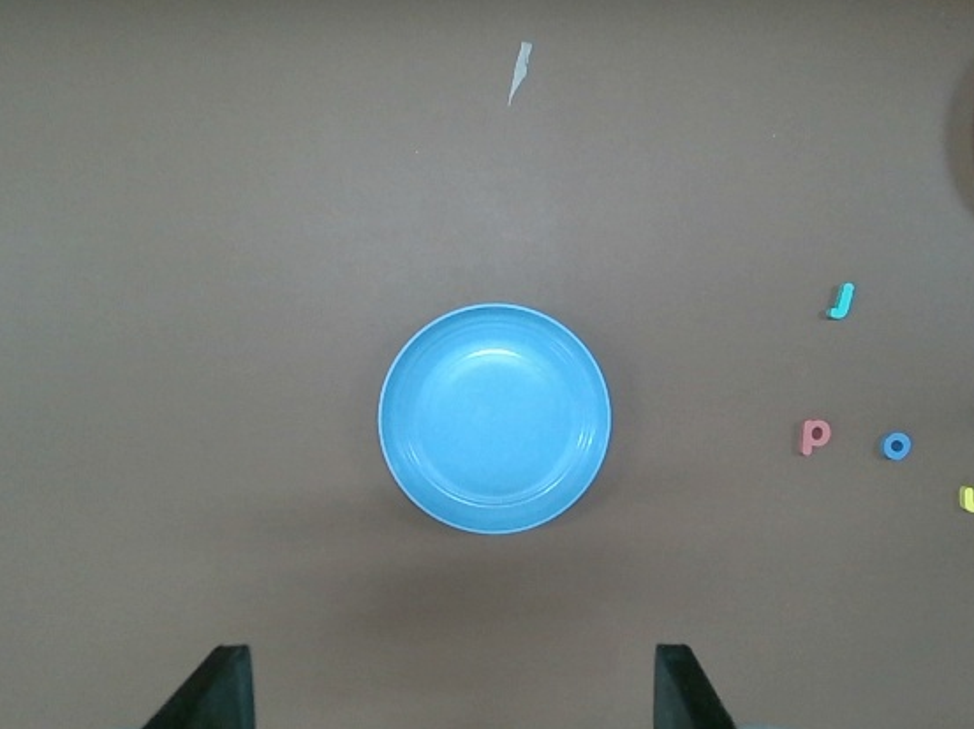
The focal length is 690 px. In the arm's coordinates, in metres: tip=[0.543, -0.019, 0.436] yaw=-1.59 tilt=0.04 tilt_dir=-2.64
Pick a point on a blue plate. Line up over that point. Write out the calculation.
Blue plate: pixel (495, 404)
Where the gripper would land: (476, 410)
Gap right in the image ≈ 0.018 m
Gap up in the image ≈ 0.005 m
Image right, in the arm's axes = (cos(yaw), sin(yaw)) = (cos(-1.59), sin(-1.59)) = (-0.019, -1.000)
Image up, in the arm's axes = (-sin(yaw), cos(yaw)) = (1.000, -0.019)
Move = gap right · image right + gap up · image up = 0.018 · (-0.019, -1.000) + 0.005 · (1.000, -0.019) = (0.005, -0.018) m
Target = tip + move = (0.543, -0.019) + (0.005, -0.018) = (0.548, -0.037) m
Length of the move = √(0.005² + (-0.018)²) = 0.019 m
Lined up to begin with (within 0.02 m)? 0.019 < 0.02, so yes
